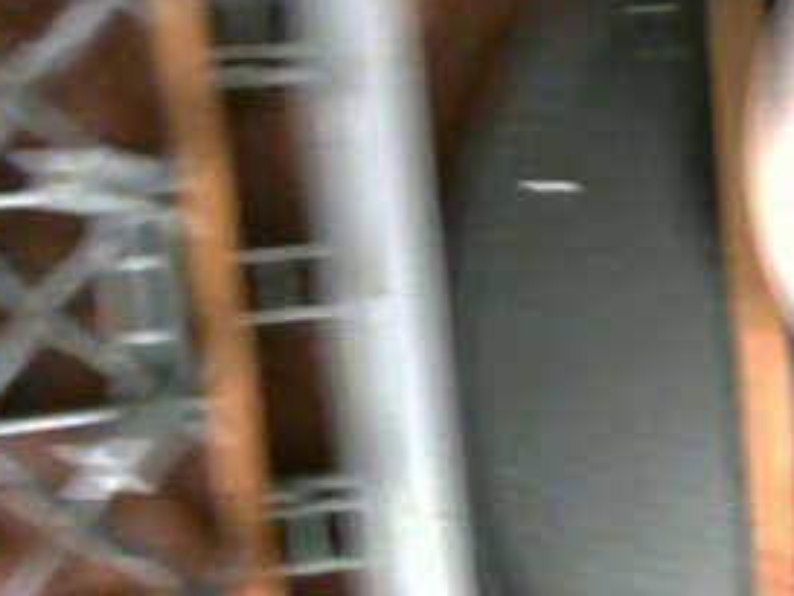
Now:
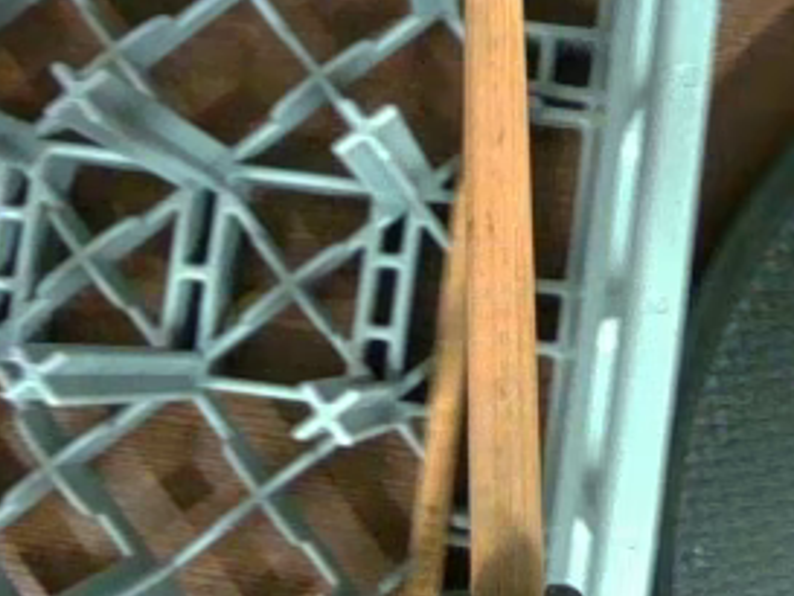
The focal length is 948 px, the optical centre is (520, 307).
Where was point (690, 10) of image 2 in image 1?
out of view
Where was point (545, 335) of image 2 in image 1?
[315, 298]
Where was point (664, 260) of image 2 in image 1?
[393, 247]
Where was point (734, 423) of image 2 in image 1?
[514, 331]
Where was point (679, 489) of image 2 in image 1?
[477, 405]
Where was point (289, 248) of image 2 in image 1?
[27, 273]
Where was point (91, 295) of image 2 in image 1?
out of view
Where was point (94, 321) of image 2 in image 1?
out of view
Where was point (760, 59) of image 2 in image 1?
out of view
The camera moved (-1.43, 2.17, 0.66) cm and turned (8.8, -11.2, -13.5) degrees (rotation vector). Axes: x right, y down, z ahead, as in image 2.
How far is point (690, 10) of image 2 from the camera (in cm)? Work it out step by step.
Match in image 1: out of view, so can't triangulate
Depth by eye ≈ 16.3 cm
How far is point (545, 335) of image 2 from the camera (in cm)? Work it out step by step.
Match in image 1: (315, 298)
Lens distortion: small
With the camera's turn undone = (315, 298) rotated by (-8.8, 11.2, 13.5) degrees = (492, 417)
Disparity in y = 417 - 335 = 82 px
Pixels from centre = 417 - 307 = 110 px
Depth = (focal length · move down - pixels from centre · move ahead) / disparity = (948 · 2.17 - 110 · 0.66) / 82 = (2057.16 - 72.6) / 82 = 1984.56 / 82 = 24.2 cm
